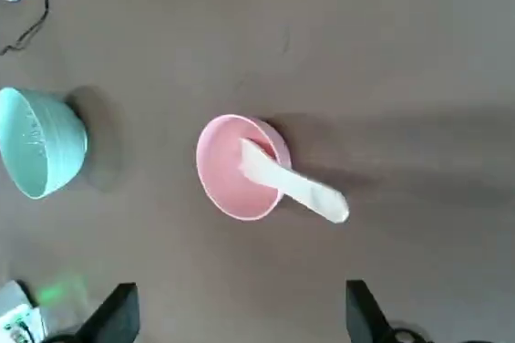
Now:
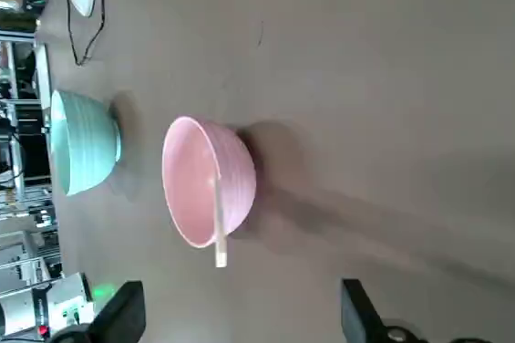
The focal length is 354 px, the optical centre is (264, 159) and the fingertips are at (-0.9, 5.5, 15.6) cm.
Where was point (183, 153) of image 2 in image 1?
[221, 145]
